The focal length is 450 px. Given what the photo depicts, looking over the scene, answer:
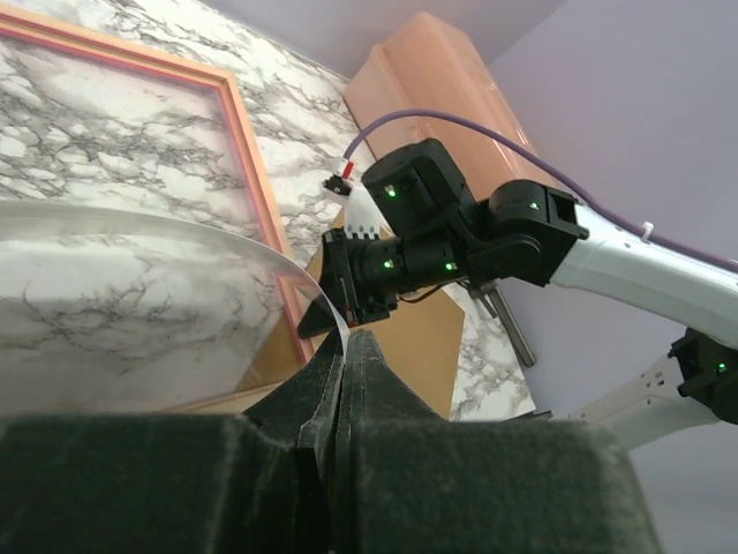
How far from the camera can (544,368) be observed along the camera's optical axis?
2.990 feet

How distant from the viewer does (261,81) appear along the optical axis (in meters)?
0.70

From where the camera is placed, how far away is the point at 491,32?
91.6cm

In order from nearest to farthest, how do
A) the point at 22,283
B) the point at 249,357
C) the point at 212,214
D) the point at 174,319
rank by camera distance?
the point at 22,283 < the point at 174,319 < the point at 249,357 < the point at 212,214

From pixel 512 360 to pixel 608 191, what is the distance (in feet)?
1.21

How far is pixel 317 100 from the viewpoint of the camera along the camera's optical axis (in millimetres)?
799

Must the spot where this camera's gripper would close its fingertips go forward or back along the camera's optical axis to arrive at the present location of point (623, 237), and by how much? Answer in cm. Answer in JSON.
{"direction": "forward", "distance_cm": 20.9}

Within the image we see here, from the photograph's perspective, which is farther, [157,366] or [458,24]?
[458,24]

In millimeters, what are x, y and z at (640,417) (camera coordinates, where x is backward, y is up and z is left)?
(-467, -140, -280)

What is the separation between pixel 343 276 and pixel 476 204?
142 mm

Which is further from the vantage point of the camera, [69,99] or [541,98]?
[541,98]

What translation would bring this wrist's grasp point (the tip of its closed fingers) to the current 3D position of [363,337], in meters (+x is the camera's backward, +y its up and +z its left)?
(0.018, 0.003, -0.004)

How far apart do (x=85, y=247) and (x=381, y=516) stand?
464mm

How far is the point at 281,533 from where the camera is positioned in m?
0.05

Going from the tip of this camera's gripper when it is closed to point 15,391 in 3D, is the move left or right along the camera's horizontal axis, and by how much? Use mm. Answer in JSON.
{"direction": "left", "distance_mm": 257}

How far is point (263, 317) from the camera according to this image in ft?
1.69

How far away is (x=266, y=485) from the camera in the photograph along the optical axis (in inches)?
1.75

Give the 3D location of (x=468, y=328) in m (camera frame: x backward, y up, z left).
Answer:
(-0.828, -0.084, -0.177)

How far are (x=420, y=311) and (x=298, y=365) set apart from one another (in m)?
0.28

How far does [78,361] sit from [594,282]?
42.7 cm

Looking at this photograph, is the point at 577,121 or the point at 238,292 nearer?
the point at 238,292

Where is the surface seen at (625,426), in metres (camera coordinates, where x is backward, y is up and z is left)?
(-0.480, -0.154, -0.272)

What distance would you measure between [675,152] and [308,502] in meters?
0.93

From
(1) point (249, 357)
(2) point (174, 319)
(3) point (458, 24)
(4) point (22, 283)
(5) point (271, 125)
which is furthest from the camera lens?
(3) point (458, 24)

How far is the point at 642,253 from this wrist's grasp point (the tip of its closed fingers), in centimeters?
29.6

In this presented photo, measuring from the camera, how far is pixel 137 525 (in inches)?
1.15

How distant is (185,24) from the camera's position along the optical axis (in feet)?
2.09
